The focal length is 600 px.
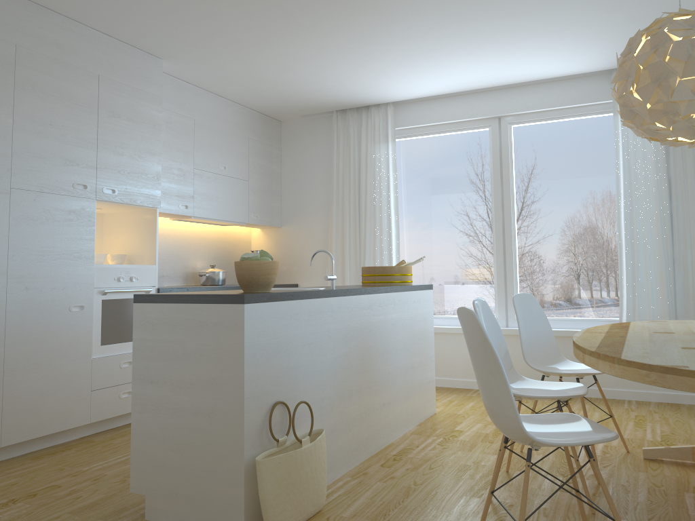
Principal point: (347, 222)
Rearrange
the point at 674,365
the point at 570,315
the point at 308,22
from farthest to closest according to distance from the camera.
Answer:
the point at 570,315, the point at 308,22, the point at 674,365

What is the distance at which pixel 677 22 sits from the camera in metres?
2.61

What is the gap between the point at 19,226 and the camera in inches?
137

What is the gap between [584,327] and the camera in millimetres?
5064

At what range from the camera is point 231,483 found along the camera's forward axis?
2.37m

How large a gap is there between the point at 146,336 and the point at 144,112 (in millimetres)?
2318

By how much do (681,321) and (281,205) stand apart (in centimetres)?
402

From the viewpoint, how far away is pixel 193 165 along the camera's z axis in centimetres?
518

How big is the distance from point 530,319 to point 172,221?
3.30 metres

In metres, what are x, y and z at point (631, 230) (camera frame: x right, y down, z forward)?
(2.30, 0.06, 4.87)

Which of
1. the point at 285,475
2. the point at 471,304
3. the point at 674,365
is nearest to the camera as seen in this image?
the point at 674,365

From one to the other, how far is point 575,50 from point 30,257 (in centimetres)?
403

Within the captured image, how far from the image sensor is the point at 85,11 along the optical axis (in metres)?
3.78

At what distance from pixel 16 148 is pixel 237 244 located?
3006 millimetres

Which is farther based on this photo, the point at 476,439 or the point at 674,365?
the point at 476,439

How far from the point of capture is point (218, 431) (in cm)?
241

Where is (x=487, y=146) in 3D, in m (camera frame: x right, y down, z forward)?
(1.30, -0.70, 5.58)

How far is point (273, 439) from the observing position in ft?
8.32

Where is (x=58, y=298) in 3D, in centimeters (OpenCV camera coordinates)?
(-178, 47, 370)

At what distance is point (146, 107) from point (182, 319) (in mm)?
2422

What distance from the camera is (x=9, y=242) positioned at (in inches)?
135

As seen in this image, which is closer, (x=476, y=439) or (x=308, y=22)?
(x=476, y=439)

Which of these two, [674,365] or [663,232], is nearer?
[674,365]
